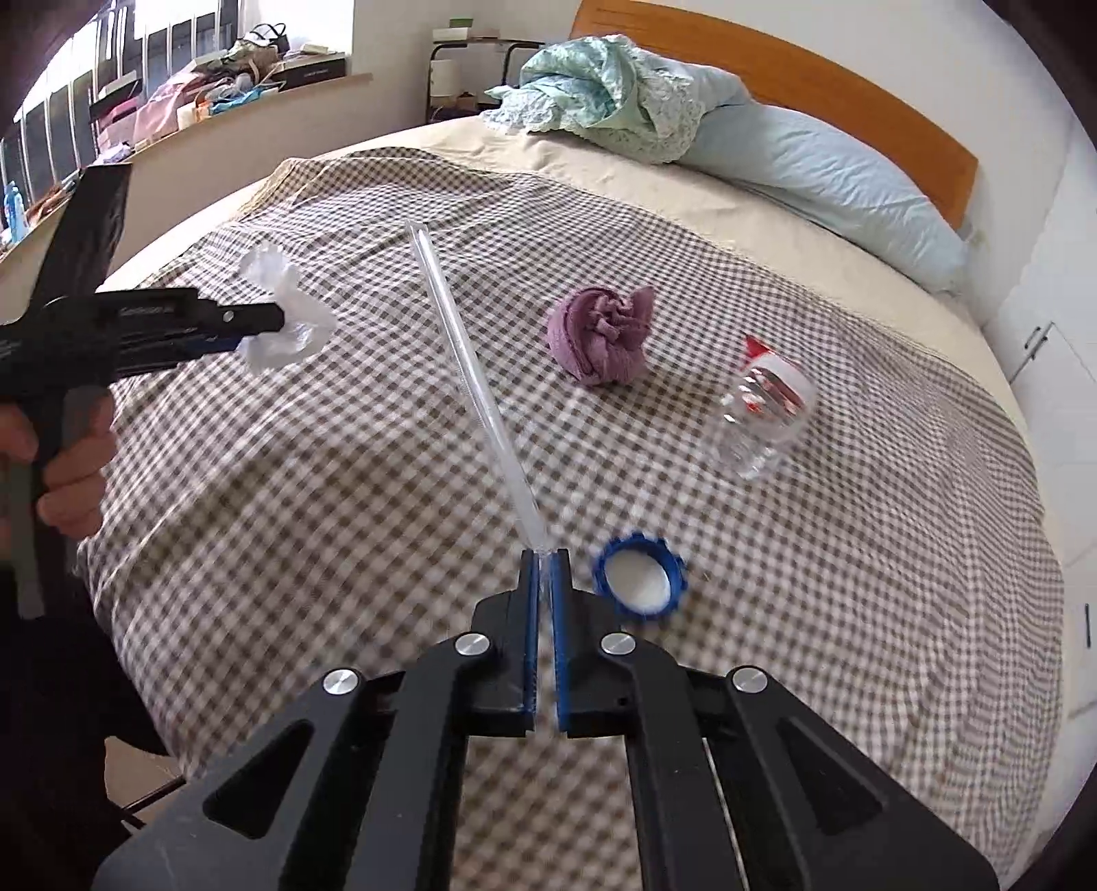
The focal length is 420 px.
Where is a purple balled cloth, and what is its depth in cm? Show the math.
Position in the image: (602, 336)
Endpoints: (546, 336), (648, 336)
Apparent size = 648 - 546 = 102 px
Actual size: about 7.6 cm
Distance from the camera = focal length * actual size / apparent size = 420 * 7.6 / 102 = 31.3 cm
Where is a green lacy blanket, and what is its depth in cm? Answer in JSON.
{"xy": [604, 96], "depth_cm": 69.7}
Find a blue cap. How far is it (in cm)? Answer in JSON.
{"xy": [640, 576], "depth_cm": 22.6}
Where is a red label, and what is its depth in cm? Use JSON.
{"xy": [765, 405], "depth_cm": 25.2}
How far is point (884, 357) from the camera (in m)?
0.414
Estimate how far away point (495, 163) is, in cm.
62.4
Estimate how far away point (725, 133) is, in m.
0.737
